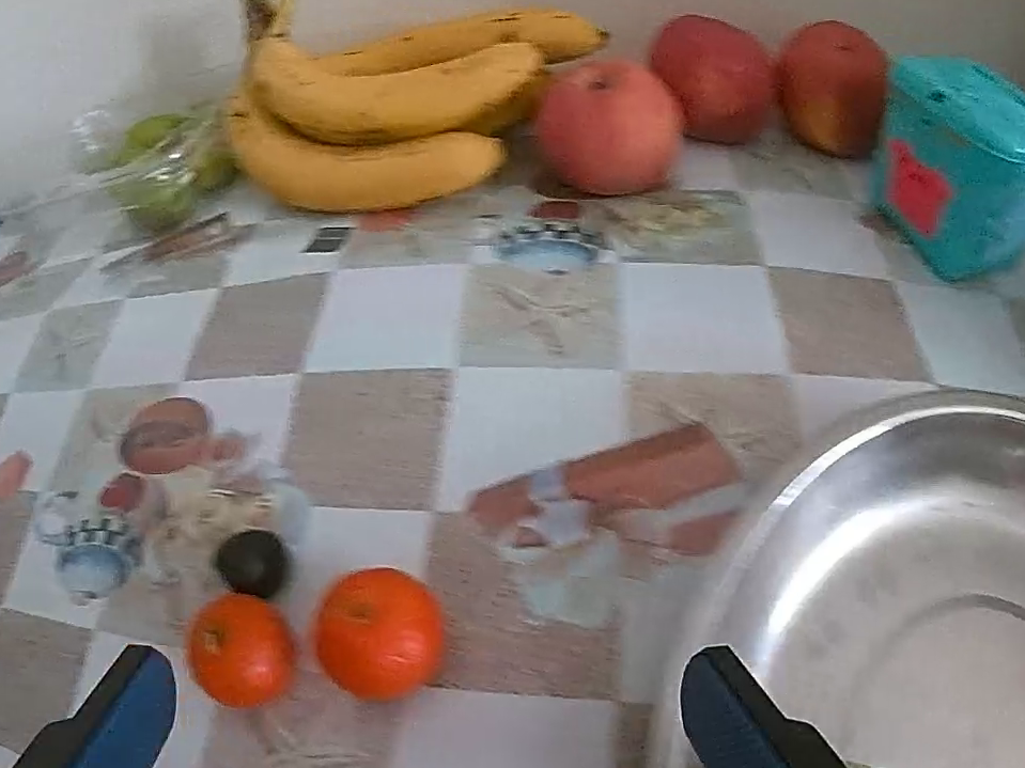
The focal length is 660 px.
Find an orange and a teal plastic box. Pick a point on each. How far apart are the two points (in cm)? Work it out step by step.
Orange: pixel (382, 622), depth ≈ 18.1 cm
Teal plastic box: pixel (934, 168), depth ≈ 19.8 cm
Offset across the image ≈ 29.3 cm
Depth offset = 19.8 - 18.1 = 1.7 cm
Straight-line distance = sqrt(offset across the image^2 + depth offset^2) = sqrt(29.3^2 + 1.7^2) = 29.3 cm
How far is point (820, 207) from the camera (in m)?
0.266
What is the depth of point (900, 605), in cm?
17.0
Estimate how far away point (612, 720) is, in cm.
18.1
